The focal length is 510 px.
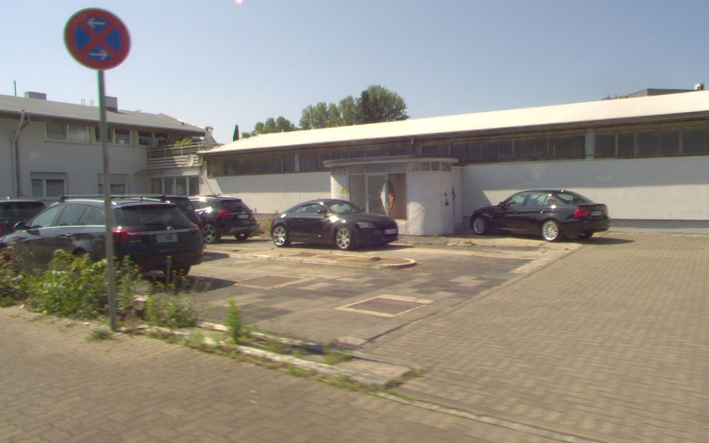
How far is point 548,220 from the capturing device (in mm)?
14252

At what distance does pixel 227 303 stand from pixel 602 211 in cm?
1094

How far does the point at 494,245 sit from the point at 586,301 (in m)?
7.02

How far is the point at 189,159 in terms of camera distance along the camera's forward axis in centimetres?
2811

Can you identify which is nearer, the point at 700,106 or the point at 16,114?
the point at 700,106

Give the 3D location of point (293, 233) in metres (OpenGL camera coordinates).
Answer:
(-1.70, -0.31, -14.76)

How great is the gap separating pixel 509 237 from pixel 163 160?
21.8m

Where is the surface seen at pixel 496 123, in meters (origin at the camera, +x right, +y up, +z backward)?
(5.45, 3.61, -19.25)

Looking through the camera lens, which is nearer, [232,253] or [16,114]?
[232,253]

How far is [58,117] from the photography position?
26181 mm

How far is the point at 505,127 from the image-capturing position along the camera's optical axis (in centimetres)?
1780

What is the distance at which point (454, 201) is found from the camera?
18622mm

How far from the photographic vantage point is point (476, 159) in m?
18.8

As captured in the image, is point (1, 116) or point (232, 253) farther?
point (1, 116)

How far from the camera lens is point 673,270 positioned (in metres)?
9.31

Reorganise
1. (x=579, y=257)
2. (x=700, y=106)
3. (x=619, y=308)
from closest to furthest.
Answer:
(x=619, y=308) → (x=579, y=257) → (x=700, y=106)

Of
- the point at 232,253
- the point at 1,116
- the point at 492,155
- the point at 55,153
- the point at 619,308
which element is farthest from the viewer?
the point at 55,153

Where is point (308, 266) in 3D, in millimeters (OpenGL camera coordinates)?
(-970, -944, -11274)

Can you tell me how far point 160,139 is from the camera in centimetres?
3496

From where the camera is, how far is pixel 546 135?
17.2m

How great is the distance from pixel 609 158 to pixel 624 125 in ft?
3.55

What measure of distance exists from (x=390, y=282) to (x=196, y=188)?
89.8ft

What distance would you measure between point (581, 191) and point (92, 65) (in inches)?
594
